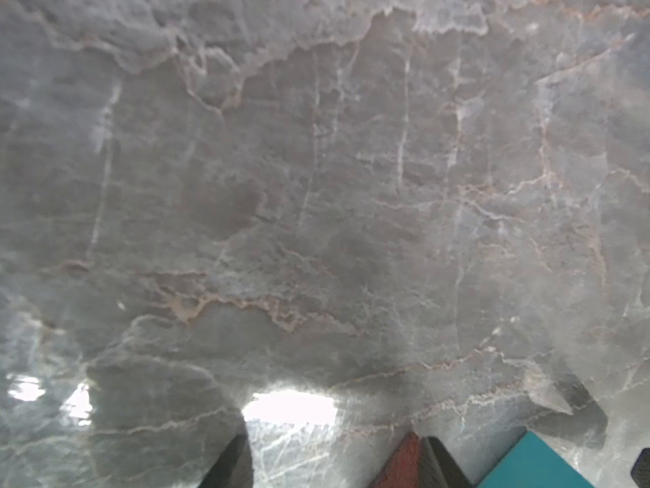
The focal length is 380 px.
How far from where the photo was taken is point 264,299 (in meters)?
0.084

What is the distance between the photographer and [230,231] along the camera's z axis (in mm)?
77

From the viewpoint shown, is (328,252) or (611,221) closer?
(328,252)

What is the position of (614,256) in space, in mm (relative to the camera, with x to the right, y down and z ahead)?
(91, 4, 118)

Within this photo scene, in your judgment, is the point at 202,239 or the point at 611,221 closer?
the point at 202,239

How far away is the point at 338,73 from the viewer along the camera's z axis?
0.076 metres

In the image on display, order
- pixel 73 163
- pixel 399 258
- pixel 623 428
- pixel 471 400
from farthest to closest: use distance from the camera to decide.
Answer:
pixel 623 428 → pixel 471 400 → pixel 399 258 → pixel 73 163

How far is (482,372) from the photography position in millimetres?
111

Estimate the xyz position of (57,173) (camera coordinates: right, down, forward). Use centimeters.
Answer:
(-4.6, -1.1, 6.5)

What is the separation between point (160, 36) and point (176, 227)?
0.032 meters

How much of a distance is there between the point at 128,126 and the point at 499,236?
9.0 centimetres

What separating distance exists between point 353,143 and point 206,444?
0.073 meters

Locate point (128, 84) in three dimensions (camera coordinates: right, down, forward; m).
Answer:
(-0.034, -0.026, 0.066)

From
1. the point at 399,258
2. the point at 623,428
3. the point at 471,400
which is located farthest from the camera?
the point at 623,428

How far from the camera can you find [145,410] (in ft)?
0.266

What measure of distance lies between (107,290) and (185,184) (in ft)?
0.080

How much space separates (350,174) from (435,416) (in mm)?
72

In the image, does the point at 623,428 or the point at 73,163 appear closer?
the point at 73,163

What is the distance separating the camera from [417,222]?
91mm

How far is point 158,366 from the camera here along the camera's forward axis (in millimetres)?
80

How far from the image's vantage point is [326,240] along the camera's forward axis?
85 millimetres

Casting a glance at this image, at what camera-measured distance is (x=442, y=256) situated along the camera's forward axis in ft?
0.315
